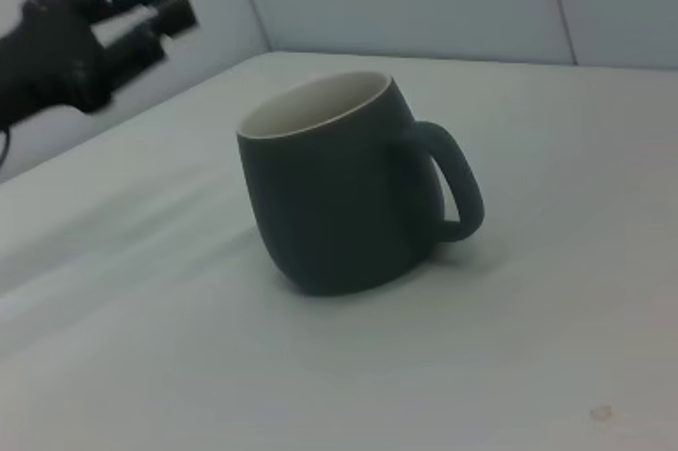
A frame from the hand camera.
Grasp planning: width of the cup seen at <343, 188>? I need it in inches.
4.3 inches.

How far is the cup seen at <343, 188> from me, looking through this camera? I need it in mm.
501 millimetres.

